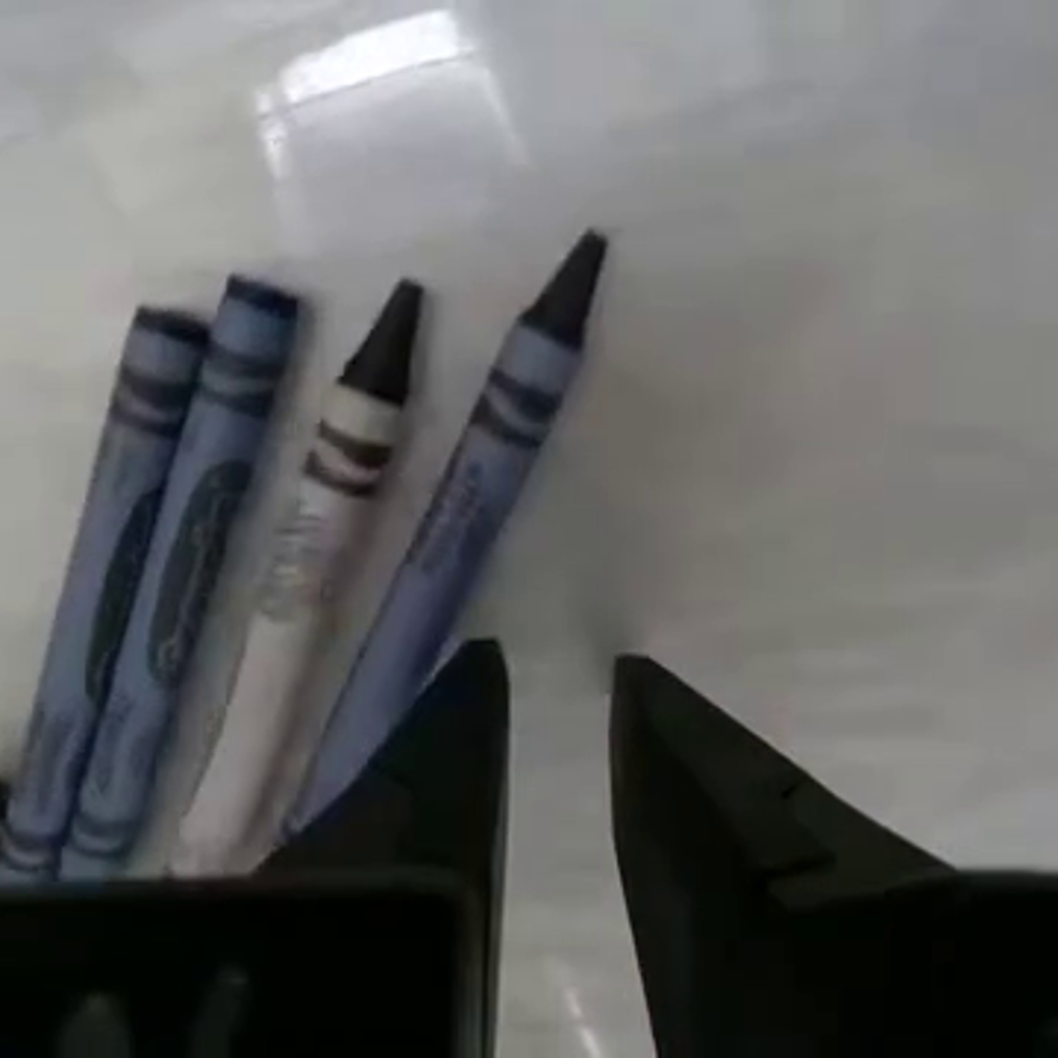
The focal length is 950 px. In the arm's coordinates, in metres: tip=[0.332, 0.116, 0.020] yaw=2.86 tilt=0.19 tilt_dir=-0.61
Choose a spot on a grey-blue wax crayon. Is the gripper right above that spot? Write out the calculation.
Grey-blue wax crayon: pixel (151, 395)
Going straight down, the gripper lands at: (562, 689)
Gap right in the picture ≈ -0.046 m
Gap up in the picture ≈ 0.034 m
Picture right, in the arm's axes = (cos(yaw), sin(yaw)) = (cos(2.86), sin(2.86)) = (-0.961, 0.278)
Picture up, in the arm's axes = (-sin(yaw), cos(yaw)) = (-0.278, -0.961)
Move = gap right × picture right + gap up × picture up = -0.046 × (-0.961, 0.278) + 0.034 × (-0.278, -0.961) = (0.035, -0.045) m
New position = tip + move = (0.332, 0.116) + (0.035, -0.045) = (0.367, 0.071) m
Length of the move = √(0.035² + (-0.045)²) = 0.057 m
Lined up (within 0.02 m)? 0.057 ≥ 0.02, so no
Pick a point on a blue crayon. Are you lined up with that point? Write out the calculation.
Blue crayon: pixel (536, 365)
Going straight down, the gripper lands at: (562, 689)
Gap right in the picture ≈ -0.004 m
Gap up in the picture ≈ 0.036 m
Picture right, in the arm's axes = (cos(yaw), sin(yaw)) = (cos(2.86), sin(2.86)) = (-0.961, 0.278)
Picture up, in the arm's axes = (-sin(yaw), cos(yaw)) = (-0.278, -0.961)
Move = gap right × picture right + gap up × picture up = -0.004 × (-0.961, 0.278) + 0.036 × (-0.278, -0.961) = (-0.006, -0.036) m
New position = tip + move = (0.332, 0.116) + (-0.006, -0.036) = (0.326, 0.080) m
Length of the move = √((-0.006)² + (-0.036)²) = 0.036 m
Lined up (within 0.02 m)? 0.036 ≥ 0.02, so no
